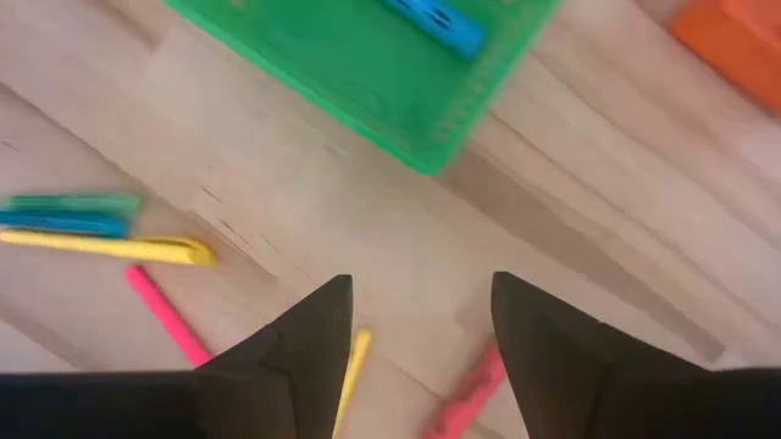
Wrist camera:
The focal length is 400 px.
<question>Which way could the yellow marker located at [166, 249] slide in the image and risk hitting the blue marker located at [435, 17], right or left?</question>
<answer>right</answer>
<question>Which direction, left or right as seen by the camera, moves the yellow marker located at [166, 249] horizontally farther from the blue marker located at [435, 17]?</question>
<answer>left</answer>
